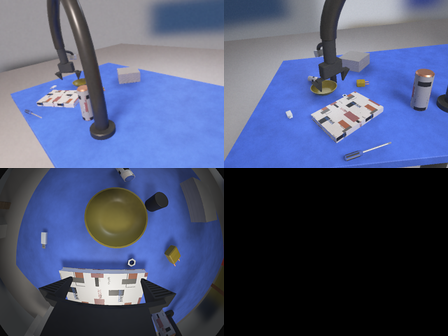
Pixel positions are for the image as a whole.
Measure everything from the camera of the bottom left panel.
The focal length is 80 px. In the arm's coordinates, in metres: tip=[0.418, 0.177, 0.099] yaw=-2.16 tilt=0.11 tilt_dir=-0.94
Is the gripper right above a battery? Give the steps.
Battery: pixel (126, 174)
Where the gripper would land: (107, 261)
Error right in the picture ≈ 0.037 m
Error up in the picture ≈ 0.184 m
Picture right, in the arm's axes = (cos(yaw), sin(yaw)) = (cos(-2.16), sin(-2.16)) = (-0.556, -0.831)
Picture up, in the arm's axes = (-sin(yaw), cos(yaw)) = (0.831, -0.556)
Move = error right × picture right + error up × picture up = 0.037 × (-0.556, -0.831) + 0.184 × (0.831, -0.556) = (0.132, -0.133) m
New position = tip + move = (0.418, 0.177) + (0.132, -0.133) = (0.550, 0.044) m
Length of the move = √(0.132² + (-0.133)²) = 0.187 m
Lined up (within 0.02 m)? 0.187 ≥ 0.02, so no
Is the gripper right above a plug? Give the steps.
Plug: pixel (172, 254)
Where the gripper would land: (107, 261)
Error right in the picture ≈ 0.148 m
Error up in the picture ≈ 0.020 m
Picture right, in the arm's axes = (cos(yaw), sin(yaw)) = (cos(-2.16), sin(-2.16)) = (-0.556, -0.831)
Picture up, in the arm's axes = (-sin(yaw), cos(yaw)) = (0.831, -0.556)
Move = error right × picture right + error up × picture up = 0.148 × (-0.556, -0.831) + 0.020 × (0.831, -0.556) = (-0.066, -0.134) m
New position = tip + move = (0.418, 0.177) + (-0.066, -0.134) = (0.352, 0.043) m
Length of the move = √((-0.066)² + (-0.134)²) = 0.149 m
Lined up (within 0.02 m)? 0.149 ≥ 0.02, so no
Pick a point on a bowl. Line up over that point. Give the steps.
Bowl: pixel (115, 217)
Where the gripper would land: (107, 261)
Error right in the picture ≈ 0.017 m
Error up in the picture ≈ 0.090 m
Picture right, in the arm's axes = (cos(yaw), sin(yaw)) = (cos(-2.16), sin(-2.16)) = (-0.556, -0.831)
Picture up, in the arm's axes = (-sin(yaw), cos(yaw)) = (0.831, -0.556)
Move = error right × picture right + error up × picture up = 0.017 × (-0.556, -0.831) + 0.090 × (0.831, -0.556) = (0.065, -0.064) m
New position = tip + move = (0.418, 0.177) + (0.065, -0.064) = (0.483, 0.113) m
Length of the move = √(0.065² + (-0.064)²) = 0.091 m
Lined up before moving (within 0.02 m)? 0.091 ≥ 0.02, so no
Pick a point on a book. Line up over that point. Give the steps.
Book: pixel (105, 285)
Where the gripper would land: (107, 261)
Error right in the picture ≈ -0.005 m
Error up in the picture ≈ -0.052 m
Picture right, in the arm's axes = (cos(yaw), sin(yaw)) = (cos(-2.16), sin(-2.16)) = (-0.556, -0.831)
Picture up, in the arm's axes = (-sin(yaw), cos(yaw)) = (0.831, -0.556)
Move = error right × picture right + error up × picture up = -0.005 × (-0.556, -0.831) + (-0.052) × (0.831, -0.556) = (-0.040, 0.033) m
New position = tip + move = (0.418, 0.177) + (-0.040, 0.033) = (0.378, 0.210) m
Length of the move = √((-0.040)² + 0.033²) = 0.052 m
Lined up before moving (within 0.02 m)? 0.052 ≥ 0.02, so no
